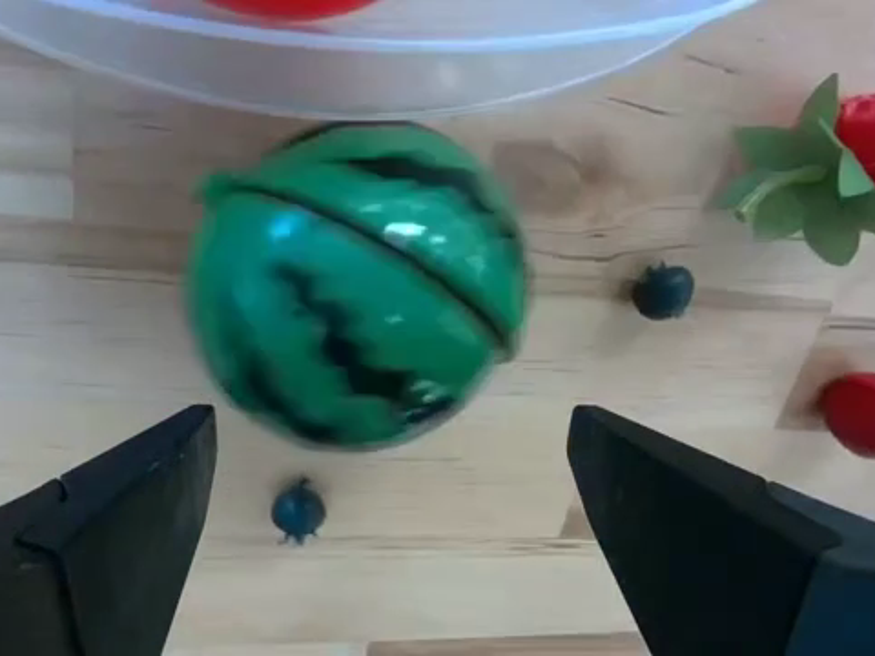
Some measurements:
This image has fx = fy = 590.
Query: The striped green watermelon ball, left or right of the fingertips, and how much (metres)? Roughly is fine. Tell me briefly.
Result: Maybe 0.01 meters left.
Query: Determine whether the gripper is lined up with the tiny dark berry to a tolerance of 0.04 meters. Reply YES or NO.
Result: NO
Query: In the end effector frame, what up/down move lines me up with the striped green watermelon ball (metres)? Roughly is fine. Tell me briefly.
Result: Approximately 0.03 meters up.
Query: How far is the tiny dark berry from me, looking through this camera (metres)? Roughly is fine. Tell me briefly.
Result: About 0.16 meters.
